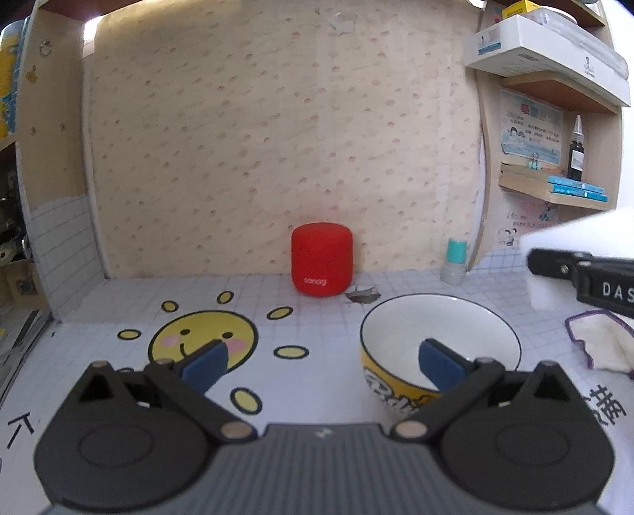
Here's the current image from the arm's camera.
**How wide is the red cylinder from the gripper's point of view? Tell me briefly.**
Approximately 7.4 centimeters.

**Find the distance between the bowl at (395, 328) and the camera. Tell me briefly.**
It's roughly 21.9 centimeters from the lens.

